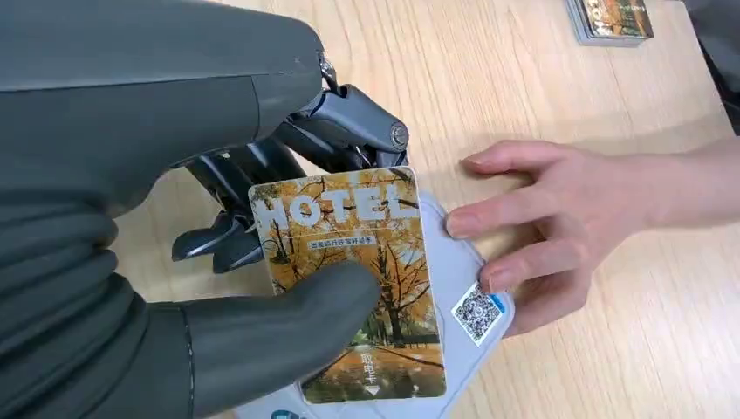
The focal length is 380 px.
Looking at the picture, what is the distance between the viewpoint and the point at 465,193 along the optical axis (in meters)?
0.24

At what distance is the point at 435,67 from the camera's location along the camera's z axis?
24.6 centimetres

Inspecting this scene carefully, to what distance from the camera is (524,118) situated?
272 millimetres

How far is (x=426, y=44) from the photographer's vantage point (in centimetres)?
24.6

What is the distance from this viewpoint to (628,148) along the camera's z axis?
31.7 cm

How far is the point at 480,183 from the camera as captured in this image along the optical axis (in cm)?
24.5

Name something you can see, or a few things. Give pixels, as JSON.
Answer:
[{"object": "sensor", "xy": [476, 279]}, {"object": "card", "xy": [403, 278]}, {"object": "small QR sticker", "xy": [477, 315]}]

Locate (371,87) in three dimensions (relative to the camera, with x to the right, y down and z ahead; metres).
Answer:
(0.002, -0.074, 0.225)

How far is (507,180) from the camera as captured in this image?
254 mm

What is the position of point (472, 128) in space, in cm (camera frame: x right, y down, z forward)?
(6.9, -5.5, 25.0)

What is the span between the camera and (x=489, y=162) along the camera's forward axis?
233 mm
